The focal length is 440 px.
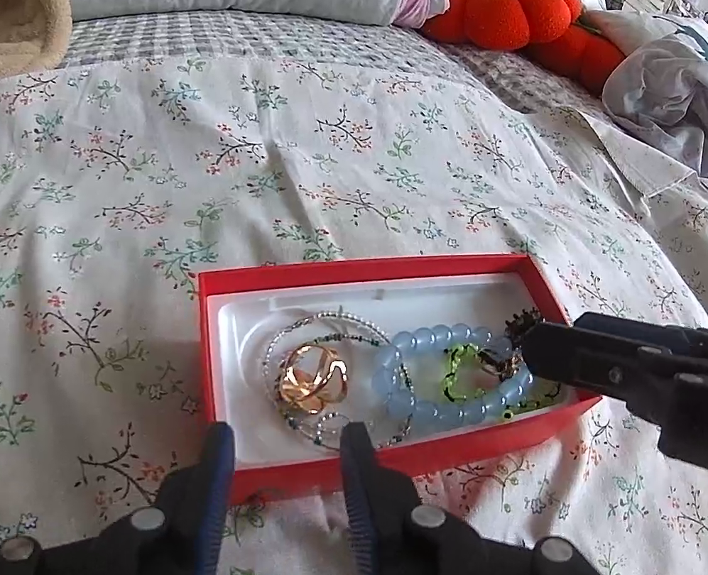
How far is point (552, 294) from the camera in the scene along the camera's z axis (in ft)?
0.717

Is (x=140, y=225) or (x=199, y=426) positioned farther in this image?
(x=140, y=225)

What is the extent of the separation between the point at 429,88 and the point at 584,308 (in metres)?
0.292

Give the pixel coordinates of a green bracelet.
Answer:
[454,363]

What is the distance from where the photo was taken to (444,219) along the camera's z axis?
33.4 centimetres

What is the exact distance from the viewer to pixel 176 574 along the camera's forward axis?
0.059 meters

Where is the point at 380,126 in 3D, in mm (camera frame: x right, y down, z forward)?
(30, -160, 415)

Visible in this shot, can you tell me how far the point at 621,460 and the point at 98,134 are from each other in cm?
48.3

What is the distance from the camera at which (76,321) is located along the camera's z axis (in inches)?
8.07

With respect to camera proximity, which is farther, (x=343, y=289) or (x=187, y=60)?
(x=187, y=60)

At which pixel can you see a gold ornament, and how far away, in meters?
(310, 379), 0.180 meters

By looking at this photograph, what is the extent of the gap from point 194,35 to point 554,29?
639mm

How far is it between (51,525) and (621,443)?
0.333 meters

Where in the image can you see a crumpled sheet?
(685,86)

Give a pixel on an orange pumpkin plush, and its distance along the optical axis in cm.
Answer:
(515, 15), 64.9 cm

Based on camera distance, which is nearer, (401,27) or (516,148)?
(516,148)

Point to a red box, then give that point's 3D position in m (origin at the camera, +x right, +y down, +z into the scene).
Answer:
[303,480], at (-0.018, 0.073, 0.155)

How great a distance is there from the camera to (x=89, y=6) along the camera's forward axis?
46.4 cm

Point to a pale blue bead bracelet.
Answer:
(411, 375)

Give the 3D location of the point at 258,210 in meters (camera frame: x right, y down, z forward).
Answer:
(-0.067, -0.055, 0.301)

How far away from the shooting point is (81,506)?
0.484ft

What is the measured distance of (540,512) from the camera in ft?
0.651

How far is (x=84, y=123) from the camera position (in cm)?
32.3
